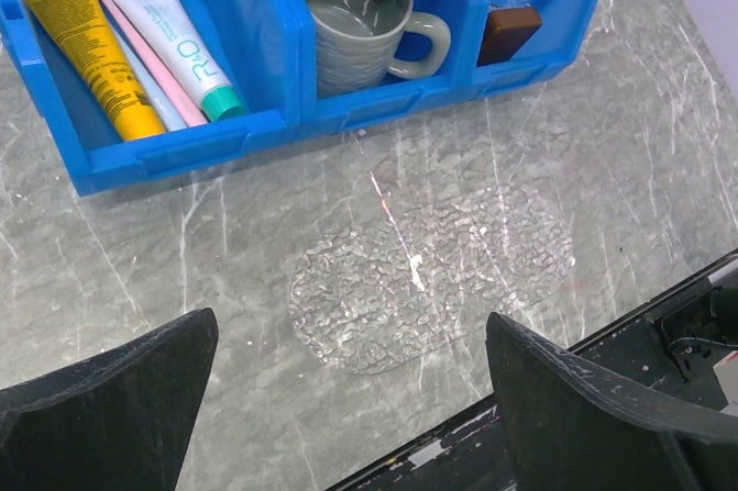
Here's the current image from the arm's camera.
The left/right displacement of the yellow tube seen at (83, 32) relative to the tool tip is 20 centimetres to the left.
For the fingertips to be even with the yellow tube seen at (83, 32), the arm must advance 26 centimetres.
